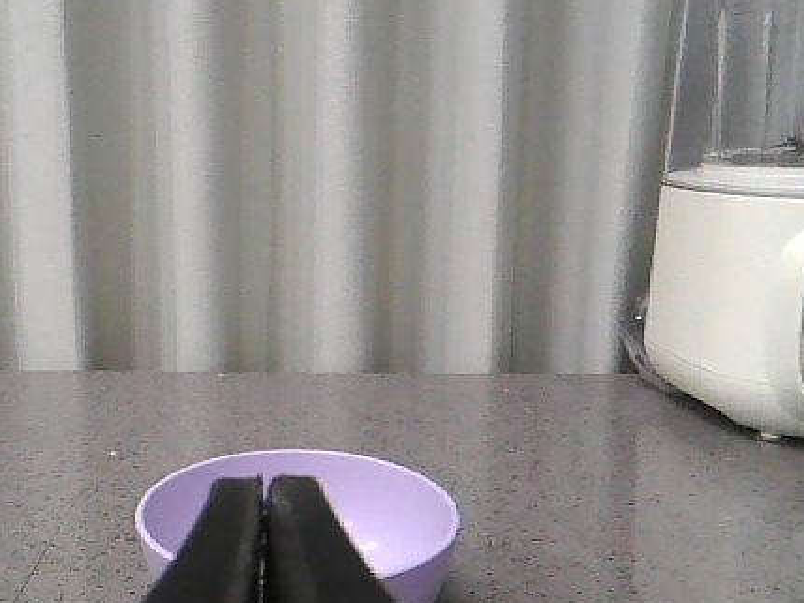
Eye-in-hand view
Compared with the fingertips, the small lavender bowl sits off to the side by 6 cm right.
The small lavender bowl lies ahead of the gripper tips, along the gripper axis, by 26 cm.
